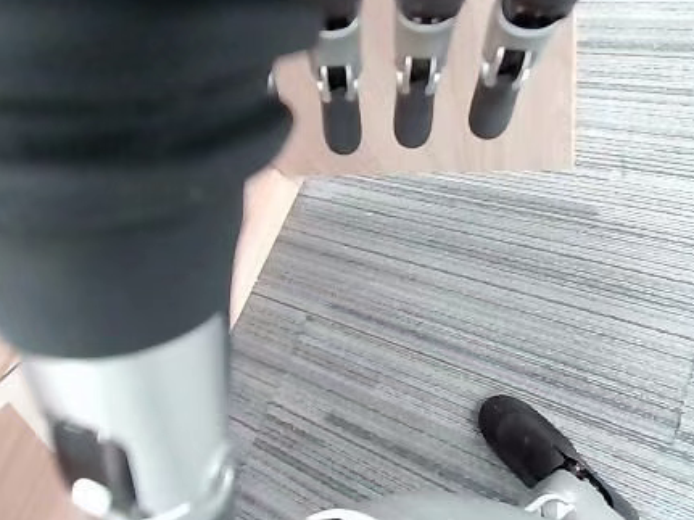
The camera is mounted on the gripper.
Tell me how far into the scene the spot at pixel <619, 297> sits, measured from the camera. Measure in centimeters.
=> 55.2
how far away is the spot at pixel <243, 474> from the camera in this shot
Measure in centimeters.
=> 58.2
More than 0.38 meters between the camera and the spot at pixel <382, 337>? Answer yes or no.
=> Yes.
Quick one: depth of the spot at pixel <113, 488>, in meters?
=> 0.066
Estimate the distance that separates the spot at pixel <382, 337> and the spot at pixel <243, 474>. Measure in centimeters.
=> 22.9
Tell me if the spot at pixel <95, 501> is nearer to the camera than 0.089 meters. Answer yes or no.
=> Yes.
